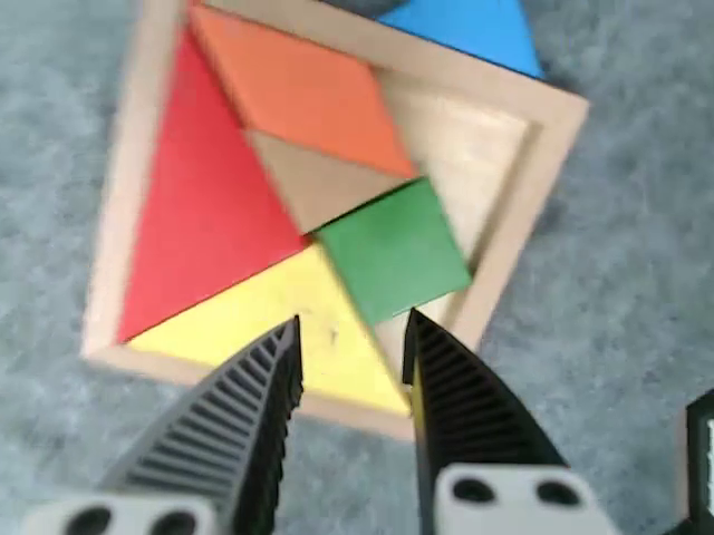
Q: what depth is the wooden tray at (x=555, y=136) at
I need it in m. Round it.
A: Approximately 0.13 m.
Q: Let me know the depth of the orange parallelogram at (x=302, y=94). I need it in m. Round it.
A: Depth: 0.13 m.
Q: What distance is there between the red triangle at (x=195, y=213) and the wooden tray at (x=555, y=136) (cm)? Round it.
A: My estimate is 10 cm.
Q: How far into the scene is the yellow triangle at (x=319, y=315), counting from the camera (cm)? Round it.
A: Maybe 15 cm.
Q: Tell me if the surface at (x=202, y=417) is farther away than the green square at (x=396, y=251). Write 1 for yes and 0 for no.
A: 0
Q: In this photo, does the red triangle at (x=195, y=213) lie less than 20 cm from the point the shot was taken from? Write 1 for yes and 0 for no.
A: 1
